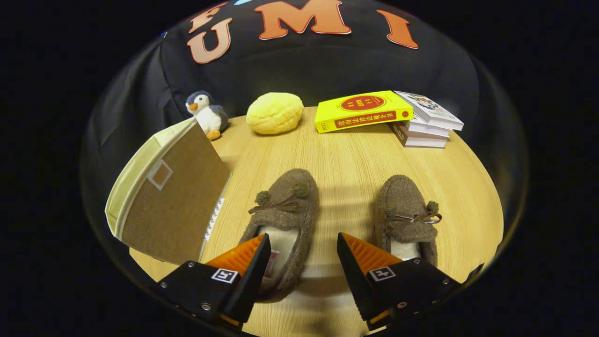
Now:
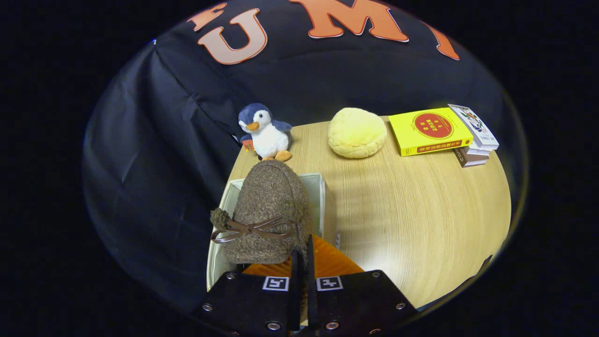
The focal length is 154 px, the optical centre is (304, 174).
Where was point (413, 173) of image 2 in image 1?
[326, 147]
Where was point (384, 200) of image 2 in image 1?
[281, 169]
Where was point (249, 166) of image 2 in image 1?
hidden
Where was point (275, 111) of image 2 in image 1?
[228, 105]
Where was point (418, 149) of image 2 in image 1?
[336, 122]
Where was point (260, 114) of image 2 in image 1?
[200, 97]
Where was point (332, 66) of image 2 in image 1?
[276, 62]
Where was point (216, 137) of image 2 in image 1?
hidden
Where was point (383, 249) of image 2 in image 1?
hidden
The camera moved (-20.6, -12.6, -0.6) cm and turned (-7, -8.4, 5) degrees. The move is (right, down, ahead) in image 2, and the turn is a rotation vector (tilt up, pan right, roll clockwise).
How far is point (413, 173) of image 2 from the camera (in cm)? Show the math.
In image 1: (326, 147)
Lens distortion: too large to triangulate
Depth ≈ 35.3 cm
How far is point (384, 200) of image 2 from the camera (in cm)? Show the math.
In image 1: (281, 169)
Lens distortion: too large to triangulate
Depth ≈ 34.4 cm
